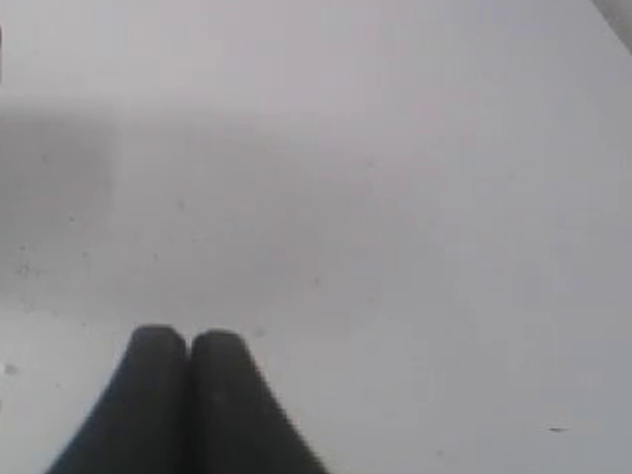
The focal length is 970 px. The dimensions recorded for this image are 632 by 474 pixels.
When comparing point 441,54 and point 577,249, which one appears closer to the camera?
point 577,249

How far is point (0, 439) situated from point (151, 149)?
0.574 ft

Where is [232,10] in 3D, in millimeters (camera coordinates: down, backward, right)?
(-135, -573, -49)

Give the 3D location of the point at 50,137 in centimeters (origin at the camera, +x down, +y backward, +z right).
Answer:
(-4.7, -45.0, -12.6)

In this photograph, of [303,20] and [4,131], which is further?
[303,20]

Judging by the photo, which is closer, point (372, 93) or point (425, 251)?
point (425, 251)

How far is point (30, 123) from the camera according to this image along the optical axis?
0.46m

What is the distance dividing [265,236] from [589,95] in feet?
0.74

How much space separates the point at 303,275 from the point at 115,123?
133 millimetres

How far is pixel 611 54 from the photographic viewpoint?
1.927ft

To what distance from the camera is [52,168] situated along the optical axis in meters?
0.43

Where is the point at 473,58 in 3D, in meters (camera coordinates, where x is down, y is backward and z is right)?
(-0.102, -0.563, 0.089)

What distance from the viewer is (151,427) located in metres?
0.09

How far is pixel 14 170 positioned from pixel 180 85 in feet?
0.36

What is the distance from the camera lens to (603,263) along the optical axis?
43.4 centimetres

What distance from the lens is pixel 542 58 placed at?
573 millimetres

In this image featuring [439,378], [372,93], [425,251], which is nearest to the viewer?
[439,378]

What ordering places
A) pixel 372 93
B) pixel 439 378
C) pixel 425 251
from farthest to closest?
1. pixel 372 93
2. pixel 425 251
3. pixel 439 378

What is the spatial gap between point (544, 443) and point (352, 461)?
6.7 centimetres

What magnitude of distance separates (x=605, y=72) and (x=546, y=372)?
0.818 feet

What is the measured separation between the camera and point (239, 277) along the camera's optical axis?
0.39 metres

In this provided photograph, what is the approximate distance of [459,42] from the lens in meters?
0.58

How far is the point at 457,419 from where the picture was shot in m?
0.35
